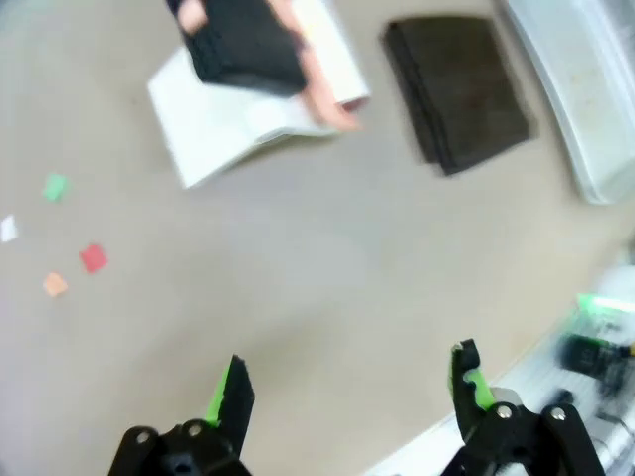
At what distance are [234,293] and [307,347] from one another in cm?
8.1

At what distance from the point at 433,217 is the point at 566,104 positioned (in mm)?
324

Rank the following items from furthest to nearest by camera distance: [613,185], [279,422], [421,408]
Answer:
[613,185], [421,408], [279,422]

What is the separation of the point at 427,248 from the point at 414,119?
133 mm

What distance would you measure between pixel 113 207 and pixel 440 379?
36.3 centimetres

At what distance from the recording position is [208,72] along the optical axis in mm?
152

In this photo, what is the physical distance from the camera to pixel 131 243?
0.273 metres

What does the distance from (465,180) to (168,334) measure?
33.1 centimetres

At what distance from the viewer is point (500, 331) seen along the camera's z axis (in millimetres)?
381

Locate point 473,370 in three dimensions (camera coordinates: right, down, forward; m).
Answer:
(0.051, 0.043, 0.106)

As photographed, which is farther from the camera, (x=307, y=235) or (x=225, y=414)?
(x=307, y=235)

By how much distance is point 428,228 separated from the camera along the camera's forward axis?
0.352 meters

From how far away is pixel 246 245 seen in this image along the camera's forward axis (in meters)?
0.301

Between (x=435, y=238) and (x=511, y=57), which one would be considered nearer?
(x=435, y=238)

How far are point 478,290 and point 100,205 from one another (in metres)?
0.386

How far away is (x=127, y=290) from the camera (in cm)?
27.1

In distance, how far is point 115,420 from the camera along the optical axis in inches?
10.20

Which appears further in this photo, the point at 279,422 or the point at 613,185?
the point at 613,185

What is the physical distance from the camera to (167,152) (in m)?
0.283

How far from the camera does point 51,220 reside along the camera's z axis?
0.252 m

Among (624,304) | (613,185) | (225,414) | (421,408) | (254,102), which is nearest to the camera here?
(225,414)

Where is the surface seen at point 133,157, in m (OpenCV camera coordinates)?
(-0.156, -0.069, 0.275)

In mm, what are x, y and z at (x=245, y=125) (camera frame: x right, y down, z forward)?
(-49, -76, 233)
